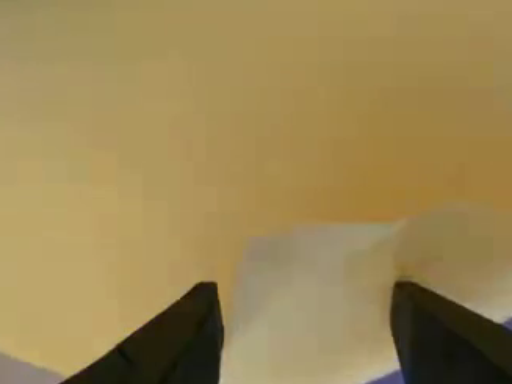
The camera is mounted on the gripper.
Moving straight along its axis, the tool tip reaches the level of the yellow sheet seen at (x=137, y=101) after 6 cm.
The left-right offset of the yellow sheet seen at (x=137, y=101) with respect to the end effector is 5 cm left.
